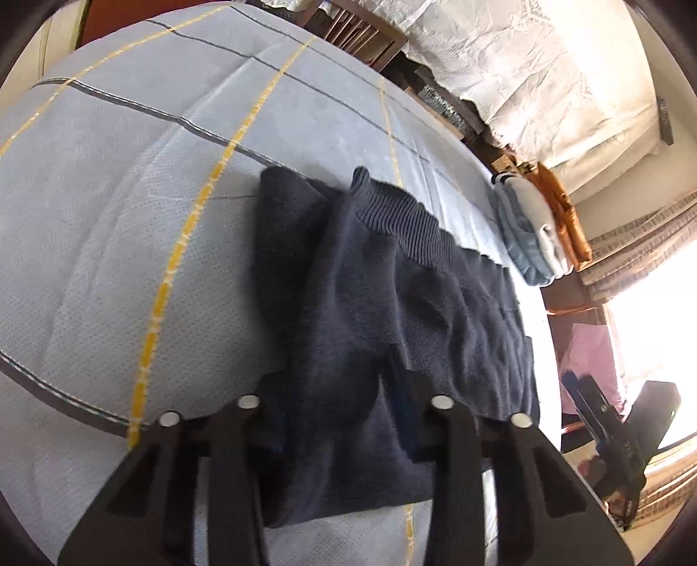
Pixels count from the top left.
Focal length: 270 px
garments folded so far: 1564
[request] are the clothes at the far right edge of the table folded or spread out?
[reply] folded in a stack
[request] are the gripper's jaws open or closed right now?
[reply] they're open
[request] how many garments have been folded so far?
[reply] 1564 garments
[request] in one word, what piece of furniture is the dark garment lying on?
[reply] table
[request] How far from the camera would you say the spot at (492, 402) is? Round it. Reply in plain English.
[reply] The z-distance from the camera to the spot at (492, 402) is 17 cm.
